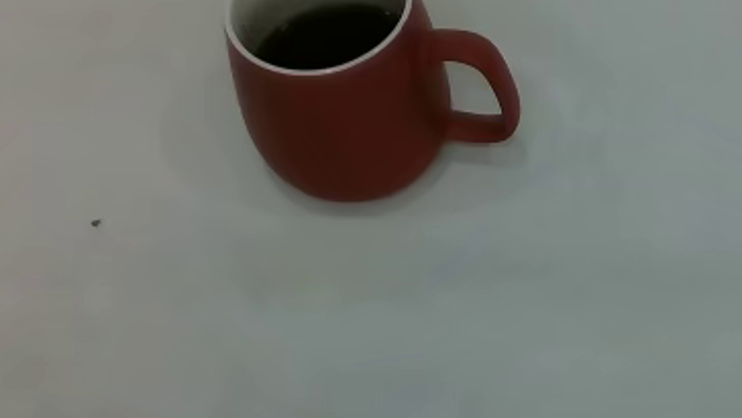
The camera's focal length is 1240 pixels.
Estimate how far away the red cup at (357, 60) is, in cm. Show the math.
True size ≈ 9.3 cm
Edges: (243, 115), (430, 25)
Size in the image = √((430 - 243)² + (115 - 25)²) = 208 px
Distance = focal length × true size / size in the image = 1240 × 9.3 / 208 = 55.4 cm
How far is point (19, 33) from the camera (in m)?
0.634
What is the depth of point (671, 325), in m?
0.545
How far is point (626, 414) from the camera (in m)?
0.523
